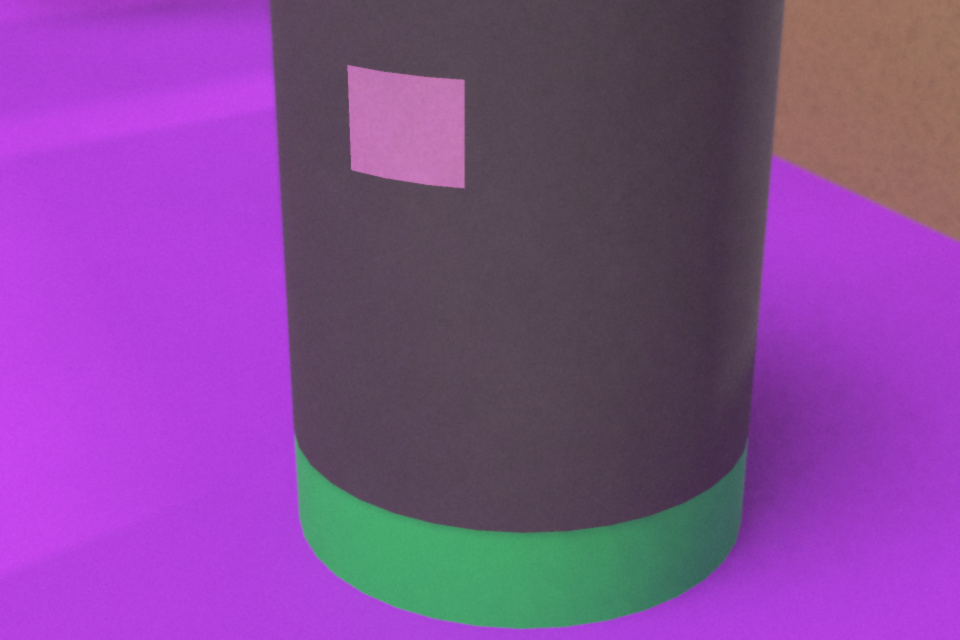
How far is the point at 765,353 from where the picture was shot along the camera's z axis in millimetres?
277

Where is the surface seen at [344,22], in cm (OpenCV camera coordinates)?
(-1.6, -3.5, 17.2)

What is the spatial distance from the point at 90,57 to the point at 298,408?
12.55 inches

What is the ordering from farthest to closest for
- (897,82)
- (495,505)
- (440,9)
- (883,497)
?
(897,82), (883,497), (495,505), (440,9)

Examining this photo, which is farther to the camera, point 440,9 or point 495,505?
point 495,505

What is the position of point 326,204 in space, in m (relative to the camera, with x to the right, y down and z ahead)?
(-0.019, -0.015, 0.185)

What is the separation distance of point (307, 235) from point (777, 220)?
180 millimetres

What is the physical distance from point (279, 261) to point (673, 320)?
15.3cm

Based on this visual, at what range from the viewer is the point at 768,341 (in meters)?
0.282

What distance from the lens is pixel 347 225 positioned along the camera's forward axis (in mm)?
183

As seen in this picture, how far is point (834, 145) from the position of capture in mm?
367

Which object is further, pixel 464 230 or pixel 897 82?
pixel 897 82

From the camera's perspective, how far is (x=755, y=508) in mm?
225

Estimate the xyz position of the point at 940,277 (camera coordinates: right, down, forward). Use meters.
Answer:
(0.098, -0.009, 0.312)

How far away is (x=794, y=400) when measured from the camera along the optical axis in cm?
25.9

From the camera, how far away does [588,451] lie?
0.187 m

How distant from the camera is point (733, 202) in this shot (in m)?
0.185

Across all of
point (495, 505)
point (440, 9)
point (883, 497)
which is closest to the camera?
point (440, 9)

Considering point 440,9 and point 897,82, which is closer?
point 440,9

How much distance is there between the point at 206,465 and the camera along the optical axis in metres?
0.238

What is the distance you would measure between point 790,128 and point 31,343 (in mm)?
203

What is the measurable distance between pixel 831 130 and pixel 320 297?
21.1 cm
